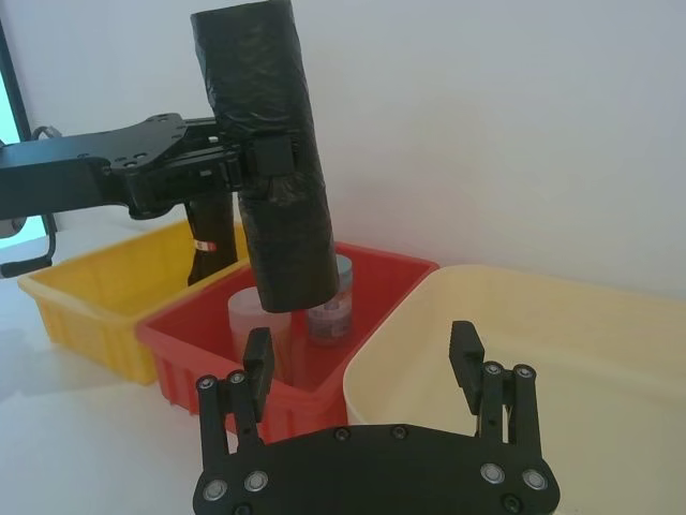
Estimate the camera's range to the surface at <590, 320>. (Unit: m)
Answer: Roughly 0.368 metres from the viewpoint.
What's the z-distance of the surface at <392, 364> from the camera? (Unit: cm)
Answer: The surface at <392, 364> sits about 33.7 centimetres away.
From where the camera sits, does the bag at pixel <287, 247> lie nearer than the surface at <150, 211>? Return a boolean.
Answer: false
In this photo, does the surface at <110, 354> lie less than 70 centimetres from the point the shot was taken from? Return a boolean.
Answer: true
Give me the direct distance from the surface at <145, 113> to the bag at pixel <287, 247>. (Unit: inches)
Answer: Around 20.7 inches.
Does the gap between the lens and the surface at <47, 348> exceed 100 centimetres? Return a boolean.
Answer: false
